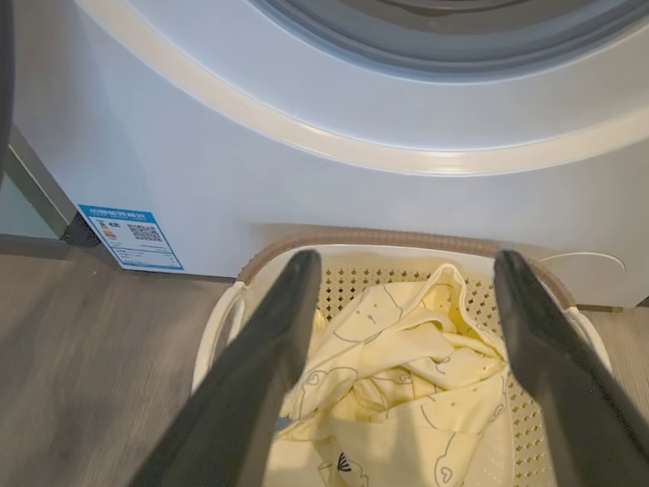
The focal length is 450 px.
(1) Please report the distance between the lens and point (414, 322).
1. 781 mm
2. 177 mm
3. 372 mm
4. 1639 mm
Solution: 3
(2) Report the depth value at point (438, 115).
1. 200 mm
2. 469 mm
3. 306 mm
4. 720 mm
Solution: 3
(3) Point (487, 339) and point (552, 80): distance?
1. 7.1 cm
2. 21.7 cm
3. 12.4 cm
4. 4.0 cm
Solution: 2
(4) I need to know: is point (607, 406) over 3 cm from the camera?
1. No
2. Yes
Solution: 2
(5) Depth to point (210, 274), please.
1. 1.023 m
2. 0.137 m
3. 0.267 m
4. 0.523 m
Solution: 4
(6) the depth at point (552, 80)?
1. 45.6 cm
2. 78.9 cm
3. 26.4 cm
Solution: 3
